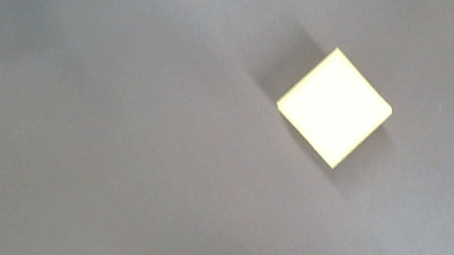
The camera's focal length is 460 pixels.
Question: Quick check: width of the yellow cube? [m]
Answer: around 0.060 m

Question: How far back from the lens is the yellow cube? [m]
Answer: around 0.334 m

